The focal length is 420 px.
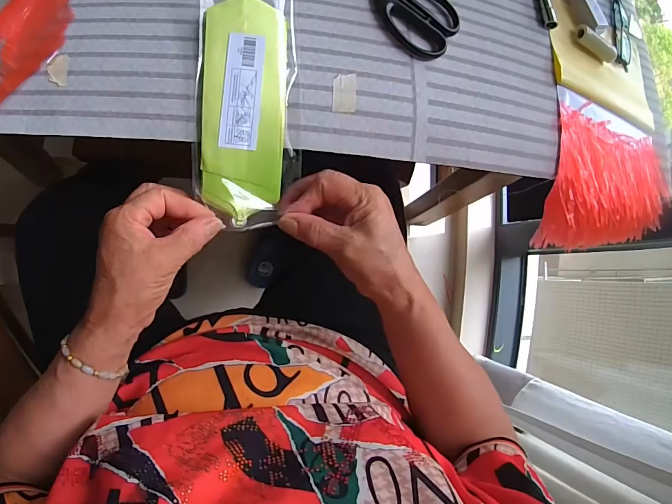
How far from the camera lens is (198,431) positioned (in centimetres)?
25.4

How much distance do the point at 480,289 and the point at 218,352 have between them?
982 millimetres

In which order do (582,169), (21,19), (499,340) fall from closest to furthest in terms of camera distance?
(21,19) → (582,169) → (499,340)

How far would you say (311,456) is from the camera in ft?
0.80

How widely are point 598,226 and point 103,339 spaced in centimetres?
51.4

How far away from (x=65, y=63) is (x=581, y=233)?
1.818ft

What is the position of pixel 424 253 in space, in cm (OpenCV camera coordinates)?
(25.5, 0.7, 120.3)

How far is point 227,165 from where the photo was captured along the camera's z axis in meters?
0.32

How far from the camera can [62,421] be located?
25.2 cm

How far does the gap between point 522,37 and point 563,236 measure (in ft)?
0.73

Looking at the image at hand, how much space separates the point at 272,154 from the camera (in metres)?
0.33

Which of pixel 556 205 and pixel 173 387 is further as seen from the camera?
pixel 556 205

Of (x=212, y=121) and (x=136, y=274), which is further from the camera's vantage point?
(x=212, y=121)

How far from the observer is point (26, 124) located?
268mm

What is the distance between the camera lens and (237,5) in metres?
0.29

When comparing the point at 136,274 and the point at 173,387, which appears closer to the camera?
the point at 136,274

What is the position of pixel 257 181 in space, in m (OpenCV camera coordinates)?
(-0.062, -0.056, 0.328)

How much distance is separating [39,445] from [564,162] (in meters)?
0.55

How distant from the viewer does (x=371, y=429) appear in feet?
0.87

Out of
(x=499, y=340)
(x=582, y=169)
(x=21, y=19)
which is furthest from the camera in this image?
(x=499, y=340)

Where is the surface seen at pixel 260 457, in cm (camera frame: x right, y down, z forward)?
(-4.1, 13.2, 24.4)

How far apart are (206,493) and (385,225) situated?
8.75 inches

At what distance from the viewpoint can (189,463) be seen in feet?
0.74
